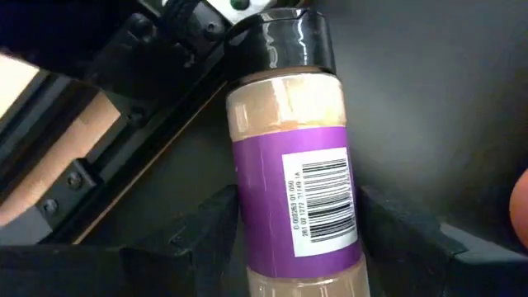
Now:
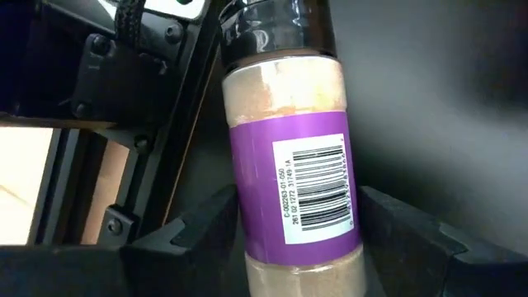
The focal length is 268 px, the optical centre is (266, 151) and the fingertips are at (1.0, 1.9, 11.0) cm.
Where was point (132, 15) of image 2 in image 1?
[187, 3]
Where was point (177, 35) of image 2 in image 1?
[217, 33]
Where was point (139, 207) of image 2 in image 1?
[108, 172]
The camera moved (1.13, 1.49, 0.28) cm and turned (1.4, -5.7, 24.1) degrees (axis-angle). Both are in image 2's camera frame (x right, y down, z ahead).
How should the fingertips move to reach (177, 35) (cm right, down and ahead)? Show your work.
Match in image 1: (217, 33)
Lens distortion: small
Without the rotation = (217, 33) rotated by (-1.4, 5.7, -24.1) degrees = (203, 67)
Parallax in y = 67 − 35 = 32 px
Pixels from centre = 67 − 151 = -84 px
Depth = (focal length × move down − pixels from centre × move ahead) / parallax = (268 × 1.49 − (-84) × 0.28) / 32 = (399.32 − (-23.52)) / 32 = 422.84 / 32 = 13.2 cm
Right of the camera = (x − centre x) × depth / focal length = (177 − 266) × 13.2 / 268 = -4.4 cm
Down from the camera = (y − centre y) × depth / focal length = (35 − 151) × 13.2 / 268 = -5.7 cm
Offset = (right, down, depth) − fingertips = (-4.4, -5.7, 13.2) − (1.0, 1.9, 11.0) = (-5.4, -7.6, 2.2) cm
Between the fingers? no
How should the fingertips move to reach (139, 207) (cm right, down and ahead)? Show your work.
Match in image 1: (108, 172)
Lens distortion: small
Without the rotation = (108, 172) rotated by (-1.4, 5.7, -24.1) degrees = (163, 232)
Parallax in y = 232 − 207 = 25 px
Pixels from centre = 232 − 151 = 81 px
Depth = (focal length × move down − pixels from centre × move ahead) / parallax = (268 × 1.49 − 81 × 0.28) / 25 = (399.32 − 22.68) / 25 = 376.64 / 25 = 15.1 cm
Right of the camera = (x − centre x) × depth / focal length = (139 − 266) × 15.1 / 268 = -7.2 cm
Down from the camera = (y − centre y) × depth / focal length = (207 − 151) × 15.1 / 268 = 3.2 cm
Offset = (right, down, depth) − fingertips = (-7.2, 3.2, 15.1) − (1.0, 1.9, 11.0) = (-8.2, 1.3, 4.1) cm
Between the fingers? no
